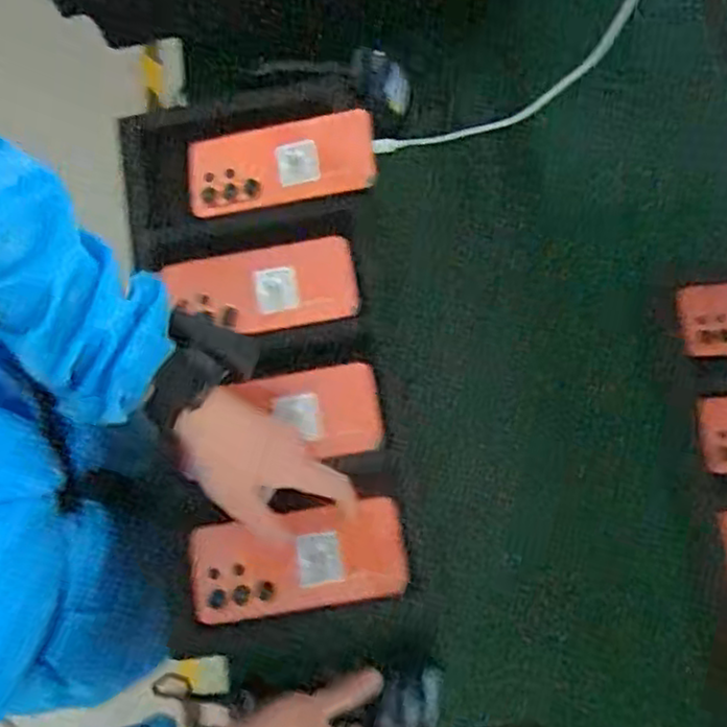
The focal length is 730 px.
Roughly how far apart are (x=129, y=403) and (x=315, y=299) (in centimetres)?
23.2

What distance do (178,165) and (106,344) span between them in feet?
0.977

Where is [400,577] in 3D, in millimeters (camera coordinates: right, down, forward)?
(30, 175, 602)

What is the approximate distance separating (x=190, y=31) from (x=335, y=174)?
30.9cm

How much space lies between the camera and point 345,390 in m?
0.639

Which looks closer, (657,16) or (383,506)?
(657,16)

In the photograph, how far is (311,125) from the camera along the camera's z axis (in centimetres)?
68.0

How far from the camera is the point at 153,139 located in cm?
69.0

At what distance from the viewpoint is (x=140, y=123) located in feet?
2.262

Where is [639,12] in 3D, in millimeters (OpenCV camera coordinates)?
(194, -246, 515)

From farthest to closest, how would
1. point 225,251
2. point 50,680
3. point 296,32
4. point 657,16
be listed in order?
point 296,32, point 225,251, point 50,680, point 657,16

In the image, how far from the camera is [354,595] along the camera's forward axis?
1.956 ft

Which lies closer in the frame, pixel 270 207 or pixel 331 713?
pixel 331 713

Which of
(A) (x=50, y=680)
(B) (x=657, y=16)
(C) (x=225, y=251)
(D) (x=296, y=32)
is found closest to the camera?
(B) (x=657, y=16)

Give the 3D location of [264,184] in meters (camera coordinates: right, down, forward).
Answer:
(-0.092, -0.167, 0.683)

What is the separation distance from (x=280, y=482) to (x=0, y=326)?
0.693 ft

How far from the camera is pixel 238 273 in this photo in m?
0.670

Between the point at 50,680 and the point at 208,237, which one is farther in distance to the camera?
the point at 208,237

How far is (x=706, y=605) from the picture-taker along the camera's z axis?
0.739m

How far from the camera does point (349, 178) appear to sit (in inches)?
26.35

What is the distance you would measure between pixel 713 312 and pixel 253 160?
1.650 feet

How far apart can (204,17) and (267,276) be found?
0.359 metres

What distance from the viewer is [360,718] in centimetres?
61.3
